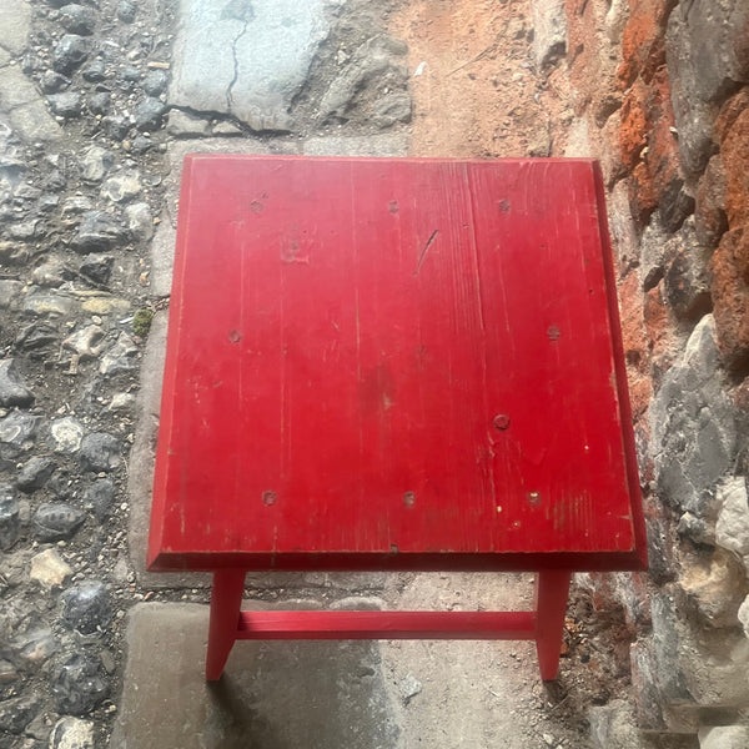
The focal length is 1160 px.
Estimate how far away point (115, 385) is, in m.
1.379
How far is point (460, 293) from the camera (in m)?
0.913
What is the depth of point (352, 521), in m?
0.858
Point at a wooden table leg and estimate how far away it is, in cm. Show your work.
Location: (224, 619)
Edge pixels: (214, 680), (231, 569)
Apparent size = √((231 − 214)² + (680 − 569)²) = 112 px
True size ≈ 10.6 cm
Distance = focal length × true size ÷ apparent size = 1160 × 10.6 ÷ 112 = 109.8 cm
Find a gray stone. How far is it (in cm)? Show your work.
Location: (693, 427)
Edge pixels: (688, 509), (703, 317)
Apparent size = √((703 − 688)² + (509 − 317)²) = 193 px
True size ≈ 16.1 cm
Distance = focal length × true size ÷ apparent size = 1160 × 16.1 ÷ 193 = 96.8 cm
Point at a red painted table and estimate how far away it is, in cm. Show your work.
Location: (392, 387)
Edge pixels: (171, 323), (632, 455)
Apparent size = √((632 − 171)² + (455 − 323)²) = 480 px
True size ≈ 36.8 cm
Distance = focal length × true size ÷ apparent size = 1160 × 36.8 ÷ 480 = 88.9 cm
